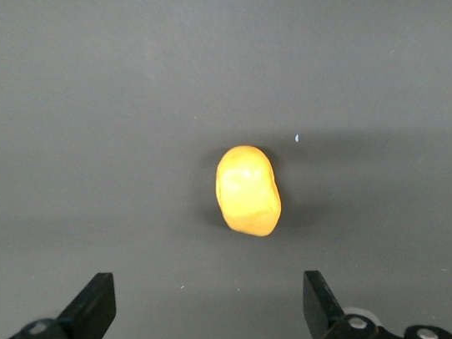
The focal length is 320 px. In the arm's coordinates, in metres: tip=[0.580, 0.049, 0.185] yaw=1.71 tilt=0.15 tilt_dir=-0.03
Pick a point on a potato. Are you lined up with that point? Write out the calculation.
Potato: at (248, 190)
Where the gripper would land: (222, 202)
Error right in the picture ~ 0.023 m
Error up in the picture ~ 0.012 m
Picture right, in the arm's axes = (cos(yaw), sin(yaw)) = (cos(1.71), sin(1.71)) = (-0.139, 0.990)
Picture up, in the arm's axes = (-sin(yaw), cos(yaw)) = (-0.990, -0.139)
Move = error right * picture right + error up * picture up = 0.023 * (-0.139, 0.990) + 0.012 * (-0.990, -0.139) = (-0.015, 0.021) m
Goal = tip + move = (0.580, 0.049) + (-0.015, 0.021) = (0.565, 0.070) m
Length of the move = sqrt((-0.015)**2 + 0.021**2) = 0.026 m
Lined up (within 0.02 m)? 0.026 >= 0.02, so no
